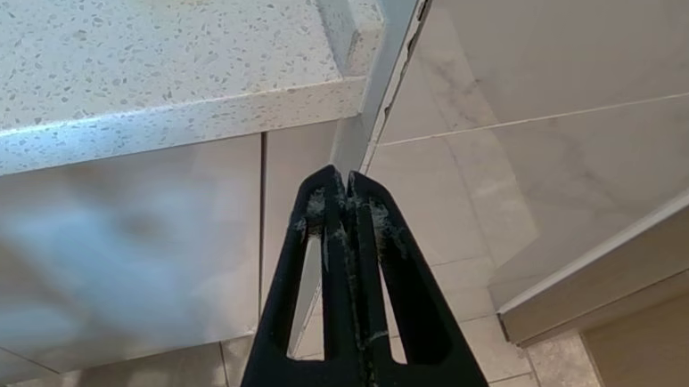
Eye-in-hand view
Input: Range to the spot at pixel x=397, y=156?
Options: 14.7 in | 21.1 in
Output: 14.7 in
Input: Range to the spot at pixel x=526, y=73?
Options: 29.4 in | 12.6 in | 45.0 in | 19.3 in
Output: 12.6 in
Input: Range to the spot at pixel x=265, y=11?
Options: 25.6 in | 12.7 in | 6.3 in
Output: 12.7 in
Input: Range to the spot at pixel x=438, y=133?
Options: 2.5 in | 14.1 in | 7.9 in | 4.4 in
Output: 14.1 in
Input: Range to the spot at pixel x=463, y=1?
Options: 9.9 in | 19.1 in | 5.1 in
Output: 9.9 in
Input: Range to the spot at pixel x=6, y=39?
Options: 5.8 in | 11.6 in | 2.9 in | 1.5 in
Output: 11.6 in
